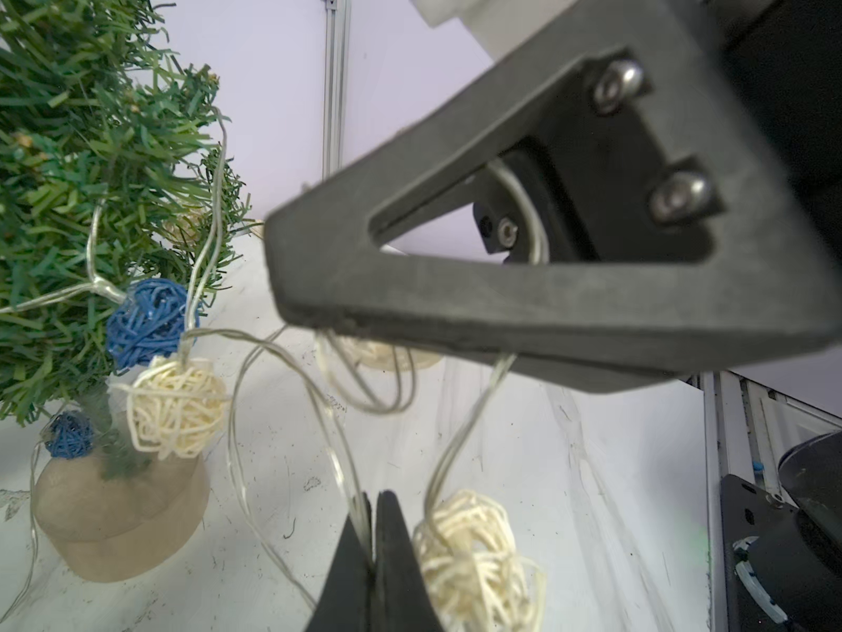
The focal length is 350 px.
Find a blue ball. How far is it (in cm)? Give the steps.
Location: (147, 321)
Endpoints: (146, 279), (146, 364)
Span in pixels = 364 - 279 = 85 px
Physical span ~ 2.6 cm
Distance = focal length * physical span / span in pixels = 350 * 2.6 / 85 = 10.7 cm
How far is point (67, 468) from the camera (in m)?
0.23
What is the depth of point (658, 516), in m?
0.32
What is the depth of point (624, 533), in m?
0.30
